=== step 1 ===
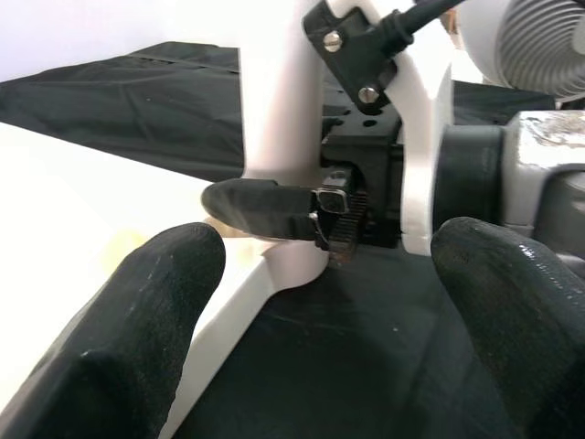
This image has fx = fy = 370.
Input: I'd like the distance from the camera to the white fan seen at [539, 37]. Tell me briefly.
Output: Somewhere near 383 millimeters.
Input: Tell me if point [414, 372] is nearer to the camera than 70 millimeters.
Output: No
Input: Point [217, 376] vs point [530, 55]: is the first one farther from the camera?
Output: No
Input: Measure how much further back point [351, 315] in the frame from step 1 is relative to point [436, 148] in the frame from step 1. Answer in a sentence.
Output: It's 80 millimeters deeper.
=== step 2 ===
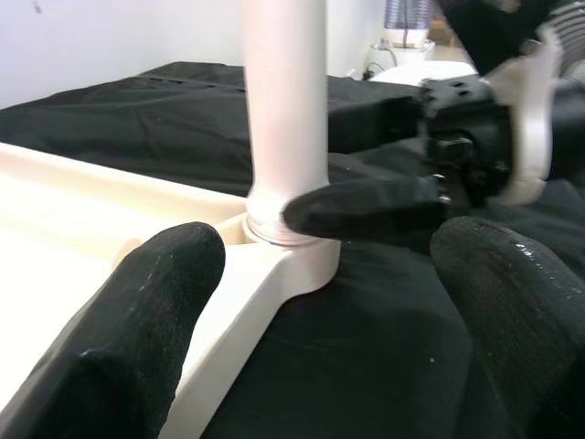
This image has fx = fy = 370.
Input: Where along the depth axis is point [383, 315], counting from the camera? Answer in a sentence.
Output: I'd say 209 millimeters.
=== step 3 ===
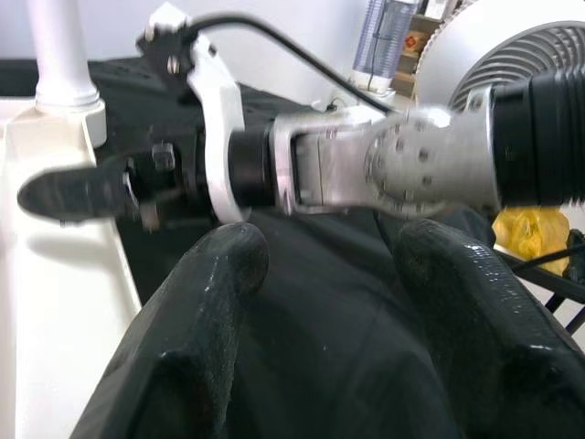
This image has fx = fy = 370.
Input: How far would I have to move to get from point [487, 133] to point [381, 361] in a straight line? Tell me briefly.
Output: Best guess: 137 millimeters.
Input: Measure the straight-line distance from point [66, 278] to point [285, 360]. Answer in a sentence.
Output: They're about 124 millimeters apart.
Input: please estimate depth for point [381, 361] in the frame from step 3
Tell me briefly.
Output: Looks like 212 millimeters.
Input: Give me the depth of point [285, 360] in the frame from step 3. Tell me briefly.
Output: About 201 millimeters.
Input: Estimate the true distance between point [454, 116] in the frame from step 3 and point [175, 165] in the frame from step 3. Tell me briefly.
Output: Looks like 132 millimeters.
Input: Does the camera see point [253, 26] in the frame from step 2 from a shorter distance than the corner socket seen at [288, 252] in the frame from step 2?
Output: Yes
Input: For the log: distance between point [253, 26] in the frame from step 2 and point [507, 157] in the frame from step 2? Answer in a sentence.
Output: I get 121 millimeters.
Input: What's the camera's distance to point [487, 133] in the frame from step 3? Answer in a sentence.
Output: Point [487, 133] in the frame from step 3 sits about 146 millimeters away.
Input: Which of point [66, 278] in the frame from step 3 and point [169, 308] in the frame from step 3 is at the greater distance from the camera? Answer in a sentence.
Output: That would be point [66, 278] in the frame from step 3.
